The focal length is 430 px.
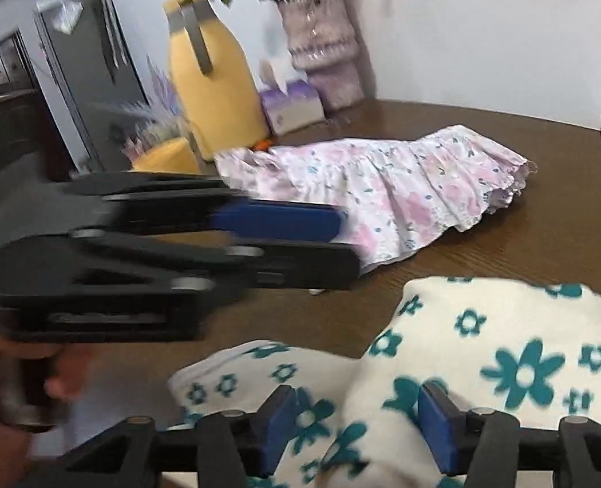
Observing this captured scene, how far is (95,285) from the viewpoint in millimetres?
116

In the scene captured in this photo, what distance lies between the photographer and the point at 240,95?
73.7cm

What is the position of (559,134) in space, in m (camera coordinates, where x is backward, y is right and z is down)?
(-0.472, 0.328, -0.153)

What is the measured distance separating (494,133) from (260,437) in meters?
0.545

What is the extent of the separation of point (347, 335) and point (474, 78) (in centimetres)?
52.3

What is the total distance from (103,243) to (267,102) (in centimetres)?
68.4

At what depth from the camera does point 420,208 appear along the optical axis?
0.341 meters

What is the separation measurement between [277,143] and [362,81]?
0.870 ft

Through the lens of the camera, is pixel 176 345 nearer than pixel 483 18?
Yes

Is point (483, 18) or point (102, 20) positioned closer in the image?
point (483, 18)

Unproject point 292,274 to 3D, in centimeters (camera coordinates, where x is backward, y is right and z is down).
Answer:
(-14.1, -0.3, 1.0)

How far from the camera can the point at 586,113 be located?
46.8 centimetres

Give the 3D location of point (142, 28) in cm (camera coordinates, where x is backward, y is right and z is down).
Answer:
(-220.2, -96.5, -128.3)

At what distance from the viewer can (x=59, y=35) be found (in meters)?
2.436

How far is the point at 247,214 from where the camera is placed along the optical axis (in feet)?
0.613

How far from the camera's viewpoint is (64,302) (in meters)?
0.107

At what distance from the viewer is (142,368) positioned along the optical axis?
0.341 metres

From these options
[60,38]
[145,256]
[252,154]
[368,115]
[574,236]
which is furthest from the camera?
[60,38]

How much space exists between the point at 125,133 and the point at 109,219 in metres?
2.994

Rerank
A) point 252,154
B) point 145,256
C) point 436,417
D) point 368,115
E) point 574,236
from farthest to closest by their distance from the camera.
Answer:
point 368,115 → point 252,154 → point 574,236 → point 145,256 → point 436,417

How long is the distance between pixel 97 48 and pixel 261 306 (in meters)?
3.066

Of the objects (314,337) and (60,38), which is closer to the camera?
(314,337)

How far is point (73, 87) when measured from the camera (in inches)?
102.42
